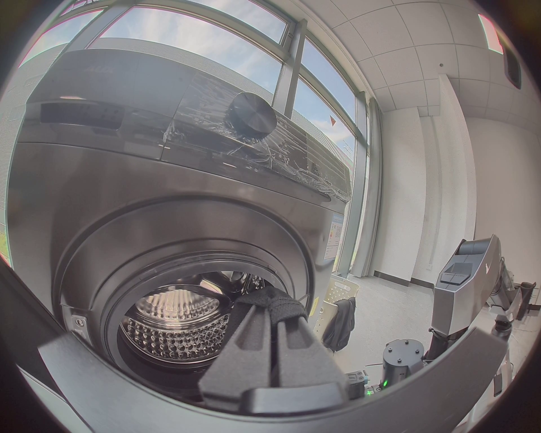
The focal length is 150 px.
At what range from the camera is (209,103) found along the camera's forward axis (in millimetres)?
130

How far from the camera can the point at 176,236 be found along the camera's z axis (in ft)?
0.467

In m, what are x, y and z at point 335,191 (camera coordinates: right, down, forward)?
(0.139, -0.051, 0.292)

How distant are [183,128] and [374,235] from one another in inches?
90.30

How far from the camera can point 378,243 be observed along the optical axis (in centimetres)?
179.4

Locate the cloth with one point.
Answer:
[274, 301]

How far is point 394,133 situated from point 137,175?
9.492 feet

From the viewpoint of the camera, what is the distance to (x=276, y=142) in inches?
7.50

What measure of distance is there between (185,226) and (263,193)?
0.105 meters

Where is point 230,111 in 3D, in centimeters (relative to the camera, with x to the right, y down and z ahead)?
(-4.5, -12.0, 14.3)

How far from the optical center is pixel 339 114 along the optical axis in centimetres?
135.9

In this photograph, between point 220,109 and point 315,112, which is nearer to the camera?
point 220,109

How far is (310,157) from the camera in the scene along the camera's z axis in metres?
0.241

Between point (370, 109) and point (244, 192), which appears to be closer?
point (244, 192)

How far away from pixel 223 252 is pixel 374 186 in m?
2.223

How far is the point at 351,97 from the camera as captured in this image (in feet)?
5.205

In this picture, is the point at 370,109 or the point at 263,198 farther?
the point at 370,109

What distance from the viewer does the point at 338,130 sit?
142.6 cm
